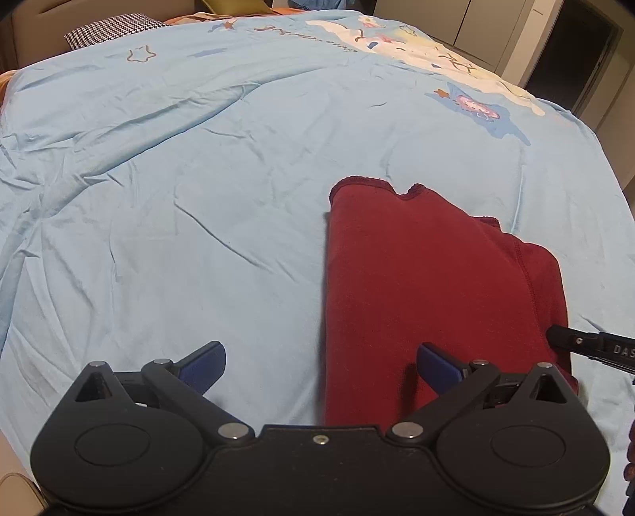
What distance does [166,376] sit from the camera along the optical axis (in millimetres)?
83

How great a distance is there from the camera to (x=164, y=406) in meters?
0.074

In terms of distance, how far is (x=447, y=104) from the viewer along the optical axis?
1.736ft

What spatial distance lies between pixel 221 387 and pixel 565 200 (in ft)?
1.999

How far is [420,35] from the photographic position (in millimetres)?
1076

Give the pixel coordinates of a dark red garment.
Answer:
[429,286]

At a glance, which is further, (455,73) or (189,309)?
(455,73)

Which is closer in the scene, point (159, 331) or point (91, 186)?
point (159, 331)

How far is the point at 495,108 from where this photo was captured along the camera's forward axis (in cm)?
60.5

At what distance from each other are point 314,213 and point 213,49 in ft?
2.068

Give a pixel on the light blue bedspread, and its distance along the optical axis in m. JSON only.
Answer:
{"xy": [198, 198], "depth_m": 0.276}

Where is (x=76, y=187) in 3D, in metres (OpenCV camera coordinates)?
(-0.281, -0.100, 0.243)

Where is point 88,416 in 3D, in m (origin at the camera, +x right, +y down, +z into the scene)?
(-0.059, 0.036, 0.051)

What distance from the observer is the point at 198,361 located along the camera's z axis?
11.5 centimetres

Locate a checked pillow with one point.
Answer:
[111, 31]

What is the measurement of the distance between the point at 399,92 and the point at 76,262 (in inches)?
24.33

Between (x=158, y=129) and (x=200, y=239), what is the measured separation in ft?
0.677

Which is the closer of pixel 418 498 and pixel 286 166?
pixel 418 498

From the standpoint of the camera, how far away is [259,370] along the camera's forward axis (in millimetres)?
204

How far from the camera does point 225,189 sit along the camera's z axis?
0.289 metres
